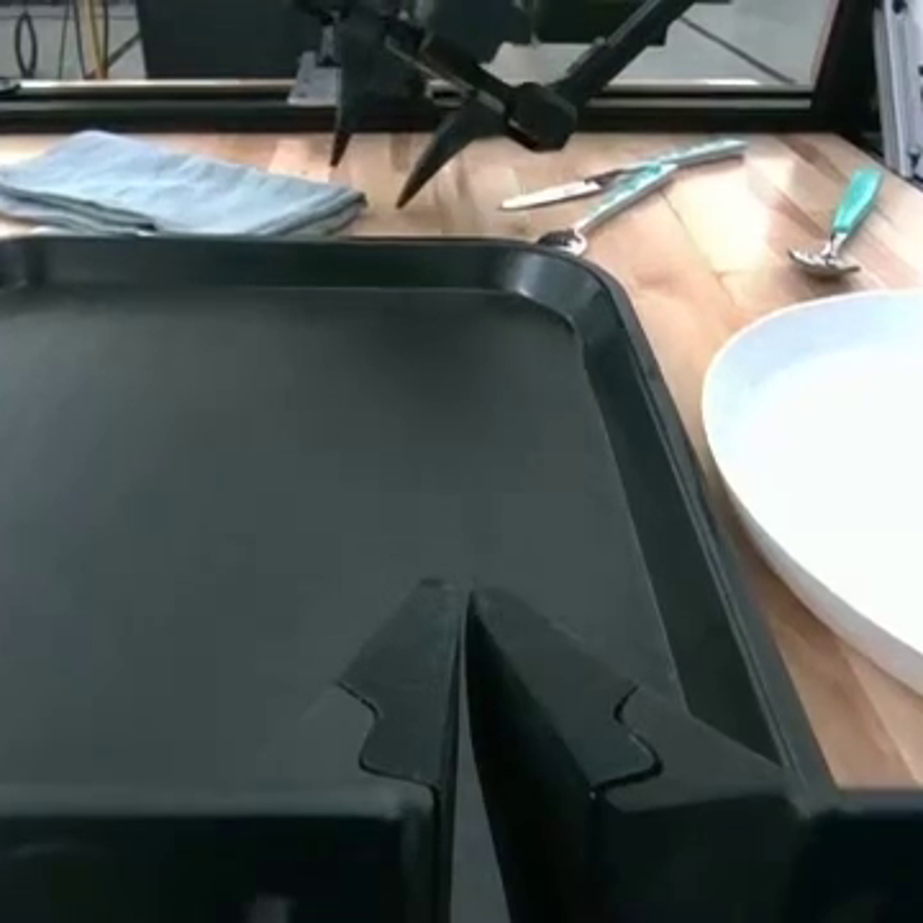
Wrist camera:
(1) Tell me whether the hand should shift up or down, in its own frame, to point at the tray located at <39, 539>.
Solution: down
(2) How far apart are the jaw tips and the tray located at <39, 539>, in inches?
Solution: 7.6
